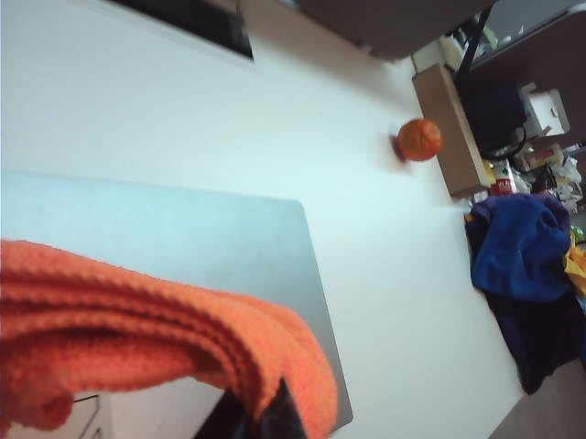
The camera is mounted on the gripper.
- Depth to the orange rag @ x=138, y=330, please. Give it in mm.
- It's roughly 86 millimeters from the lens.
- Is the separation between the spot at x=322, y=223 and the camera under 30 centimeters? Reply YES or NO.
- NO
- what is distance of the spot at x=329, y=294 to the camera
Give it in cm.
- Close to 47.1 centimeters.
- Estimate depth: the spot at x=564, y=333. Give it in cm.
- Somewhere near 78.4 centimeters.
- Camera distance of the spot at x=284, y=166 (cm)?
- Its depth is about 49.3 centimeters.
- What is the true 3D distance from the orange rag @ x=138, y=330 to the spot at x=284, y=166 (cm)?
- 41.7 centimeters or so.
